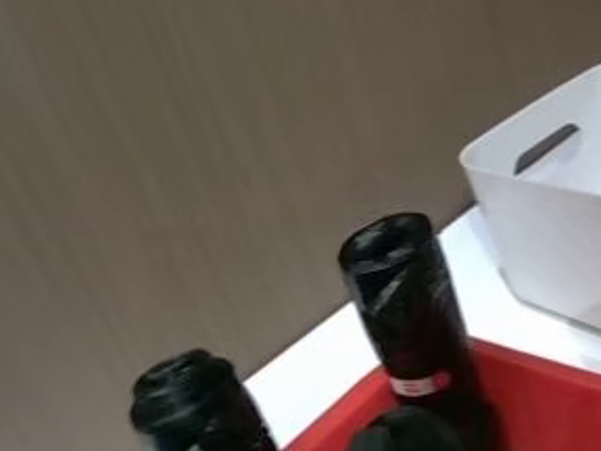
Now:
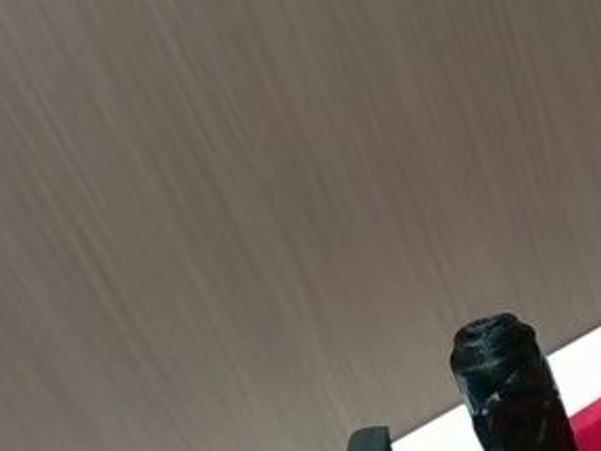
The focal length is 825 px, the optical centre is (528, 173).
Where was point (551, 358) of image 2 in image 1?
[250, 390]
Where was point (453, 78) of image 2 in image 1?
[96, 81]
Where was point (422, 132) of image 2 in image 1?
[61, 148]
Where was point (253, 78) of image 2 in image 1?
out of view
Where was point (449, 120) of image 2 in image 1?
[95, 130]
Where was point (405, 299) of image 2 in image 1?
[57, 349]
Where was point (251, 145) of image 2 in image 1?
out of view
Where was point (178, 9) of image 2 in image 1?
out of view
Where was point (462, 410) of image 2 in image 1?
out of view
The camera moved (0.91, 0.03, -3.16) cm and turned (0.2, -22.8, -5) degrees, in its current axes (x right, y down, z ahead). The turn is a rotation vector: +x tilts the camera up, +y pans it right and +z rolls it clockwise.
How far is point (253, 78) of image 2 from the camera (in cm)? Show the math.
In image 1: out of view, so can't triangulate
Estimated depth ≈ 50.8 cm
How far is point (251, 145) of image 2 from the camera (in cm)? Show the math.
In image 1: out of view, so can't triangulate
Estimated depth ≈ 51.4 cm
